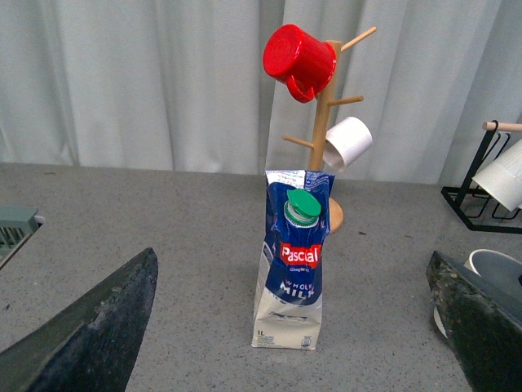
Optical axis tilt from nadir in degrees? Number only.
57
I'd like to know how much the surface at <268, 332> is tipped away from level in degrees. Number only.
88
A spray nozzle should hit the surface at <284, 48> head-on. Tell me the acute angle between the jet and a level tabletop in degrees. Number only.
25
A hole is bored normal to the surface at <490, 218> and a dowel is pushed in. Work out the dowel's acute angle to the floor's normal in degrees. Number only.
3
